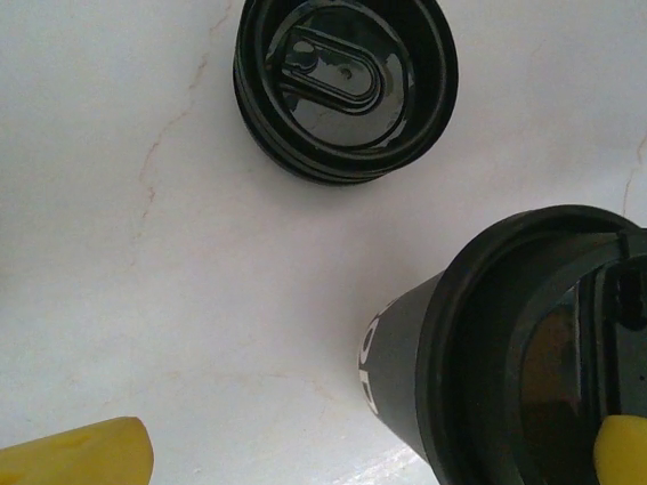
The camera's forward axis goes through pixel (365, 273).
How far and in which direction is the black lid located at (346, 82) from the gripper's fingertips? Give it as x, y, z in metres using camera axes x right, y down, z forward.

(-0.010, -0.116, 0.096)

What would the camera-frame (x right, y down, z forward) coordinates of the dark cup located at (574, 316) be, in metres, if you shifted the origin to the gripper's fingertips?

(0.043, -0.026, 0.001)

